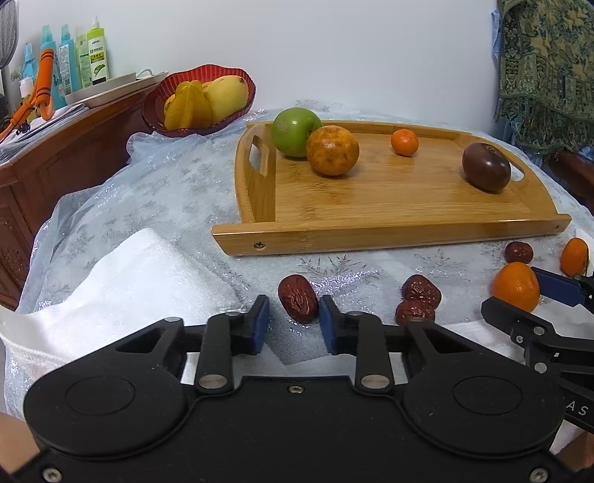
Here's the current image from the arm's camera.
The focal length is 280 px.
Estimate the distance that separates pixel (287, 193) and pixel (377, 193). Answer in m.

Roughly 0.09 m.

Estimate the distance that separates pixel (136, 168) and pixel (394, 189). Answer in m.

Roughly 0.33 m.

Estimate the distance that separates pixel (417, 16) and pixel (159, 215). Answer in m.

Roughly 0.74 m.

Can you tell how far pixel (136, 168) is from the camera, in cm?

33 cm from the camera.

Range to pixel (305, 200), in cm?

The camera is 25 cm from pixel (305, 200).

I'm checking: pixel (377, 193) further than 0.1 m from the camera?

yes

